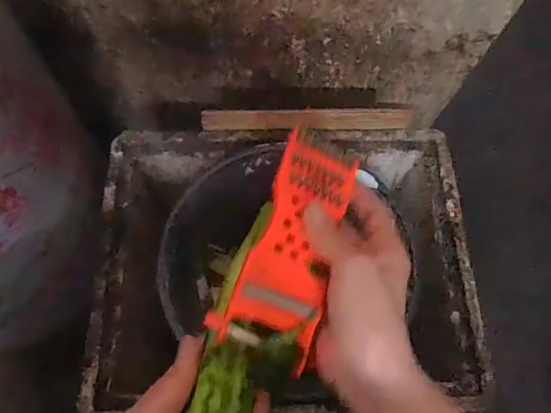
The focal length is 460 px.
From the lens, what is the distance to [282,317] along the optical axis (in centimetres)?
27.5

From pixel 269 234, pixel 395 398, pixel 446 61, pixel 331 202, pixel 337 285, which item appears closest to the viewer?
pixel 395 398

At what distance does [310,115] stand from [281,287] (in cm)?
22.6

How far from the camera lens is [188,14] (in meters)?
0.456

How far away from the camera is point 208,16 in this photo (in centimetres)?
45.7

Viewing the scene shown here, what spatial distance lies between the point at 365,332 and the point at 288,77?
36.9 cm

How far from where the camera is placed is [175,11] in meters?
0.453

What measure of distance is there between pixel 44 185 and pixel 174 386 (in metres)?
0.200

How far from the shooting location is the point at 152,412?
0.255m

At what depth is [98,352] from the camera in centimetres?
38.5

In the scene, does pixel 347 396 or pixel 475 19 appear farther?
pixel 475 19

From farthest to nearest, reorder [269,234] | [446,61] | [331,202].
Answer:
1. [446,61]
2. [331,202]
3. [269,234]

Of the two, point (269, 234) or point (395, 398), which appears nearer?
point (395, 398)

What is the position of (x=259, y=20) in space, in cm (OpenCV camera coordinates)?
(-1.6, -18.5, 45.5)

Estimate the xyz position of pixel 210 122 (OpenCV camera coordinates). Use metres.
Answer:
(-0.065, -0.084, 0.455)

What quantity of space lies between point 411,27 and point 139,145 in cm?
29.4

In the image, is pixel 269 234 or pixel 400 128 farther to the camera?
pixel 400 128

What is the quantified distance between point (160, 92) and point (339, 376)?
433mm

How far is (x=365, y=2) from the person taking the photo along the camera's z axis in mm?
429

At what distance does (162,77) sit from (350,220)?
13.18 inches

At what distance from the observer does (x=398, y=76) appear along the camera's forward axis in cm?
53.0

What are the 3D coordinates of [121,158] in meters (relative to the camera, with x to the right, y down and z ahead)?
(-0.152, -0.048, 0.454)

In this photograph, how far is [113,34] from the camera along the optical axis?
1.597 ft
